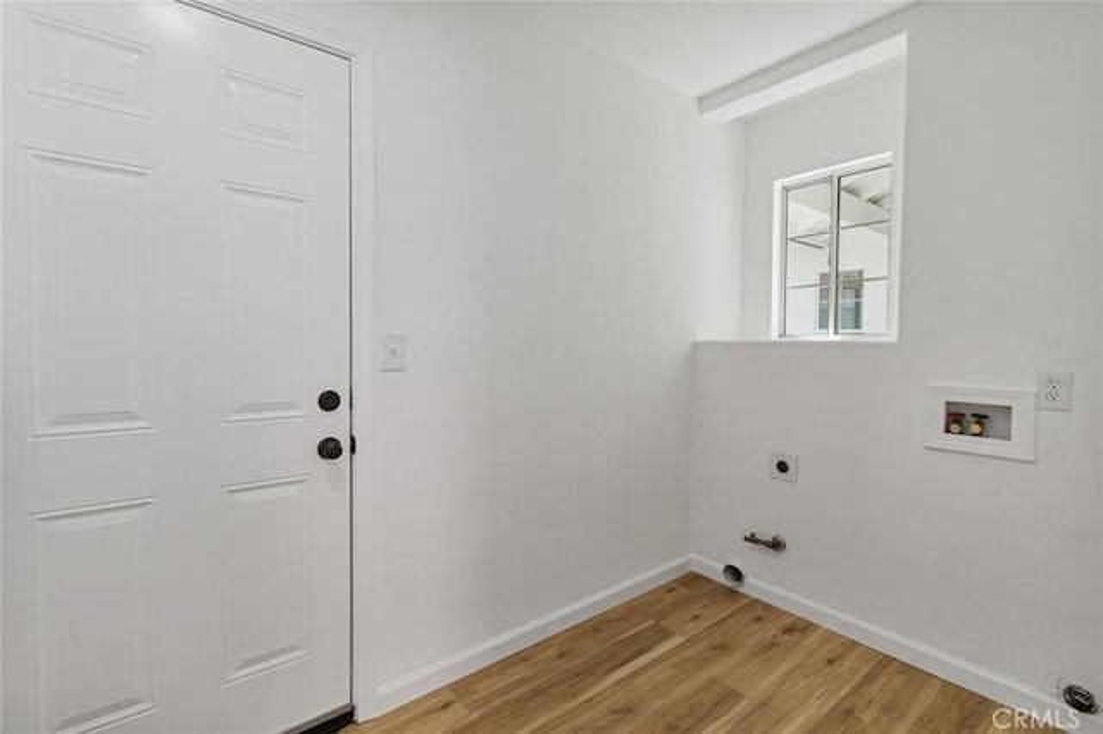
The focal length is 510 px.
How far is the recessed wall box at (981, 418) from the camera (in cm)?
182.6
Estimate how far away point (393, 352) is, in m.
1.70
